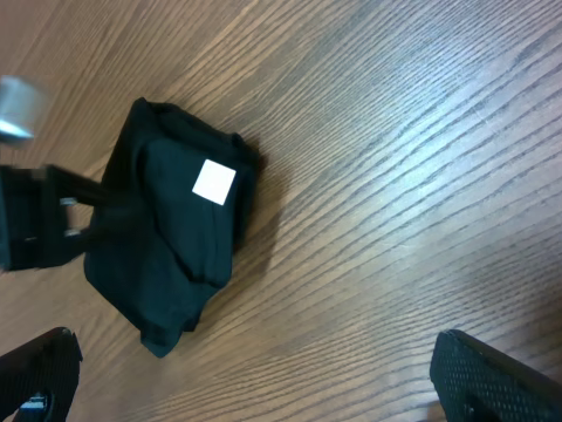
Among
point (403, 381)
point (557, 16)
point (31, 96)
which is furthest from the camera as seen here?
point (403, 381)

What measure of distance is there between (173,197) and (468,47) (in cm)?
26.1

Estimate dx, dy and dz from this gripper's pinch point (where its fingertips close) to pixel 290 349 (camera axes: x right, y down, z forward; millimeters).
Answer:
(15, 86, 237)

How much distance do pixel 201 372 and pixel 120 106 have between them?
30.4 centimetres

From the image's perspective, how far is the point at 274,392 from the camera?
0.34 meters

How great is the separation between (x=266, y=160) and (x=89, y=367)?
0.37m

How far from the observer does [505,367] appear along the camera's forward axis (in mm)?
74

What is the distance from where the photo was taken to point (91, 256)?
1.342 ft

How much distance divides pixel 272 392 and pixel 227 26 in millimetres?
335

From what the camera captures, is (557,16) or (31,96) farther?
(31,96)

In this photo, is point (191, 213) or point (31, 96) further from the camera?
point (191, 213)

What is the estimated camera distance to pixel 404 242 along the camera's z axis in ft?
0.92

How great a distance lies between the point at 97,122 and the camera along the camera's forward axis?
441 mm

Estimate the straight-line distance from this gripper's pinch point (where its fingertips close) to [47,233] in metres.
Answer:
0.20

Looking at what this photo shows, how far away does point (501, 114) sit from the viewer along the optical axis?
24.7cm

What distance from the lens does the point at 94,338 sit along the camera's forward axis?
47.0 centimetres

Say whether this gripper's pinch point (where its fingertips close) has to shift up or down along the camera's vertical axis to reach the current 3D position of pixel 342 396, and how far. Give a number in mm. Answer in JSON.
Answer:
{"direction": "down", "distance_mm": 116}

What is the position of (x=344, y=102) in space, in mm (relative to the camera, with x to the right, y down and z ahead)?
(49, -83, 295)

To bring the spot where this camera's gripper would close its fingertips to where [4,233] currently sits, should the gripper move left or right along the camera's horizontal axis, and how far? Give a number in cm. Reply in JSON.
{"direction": "left", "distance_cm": 16.7}

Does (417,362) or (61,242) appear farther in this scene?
(417,362)

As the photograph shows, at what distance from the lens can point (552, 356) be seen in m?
0.24

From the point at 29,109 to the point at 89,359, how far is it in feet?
1.16

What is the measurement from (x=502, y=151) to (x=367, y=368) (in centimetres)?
18.3

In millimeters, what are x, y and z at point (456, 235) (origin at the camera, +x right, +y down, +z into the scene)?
(118, 16, 264)

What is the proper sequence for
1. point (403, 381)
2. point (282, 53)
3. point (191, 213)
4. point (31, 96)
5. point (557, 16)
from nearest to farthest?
point (557, 16) → point (31, 96) → point (403, 381) → point (282, 53) → point (191, 213)

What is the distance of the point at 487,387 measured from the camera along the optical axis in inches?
3.03

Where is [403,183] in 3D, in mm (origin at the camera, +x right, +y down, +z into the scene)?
(87, -20, 278)
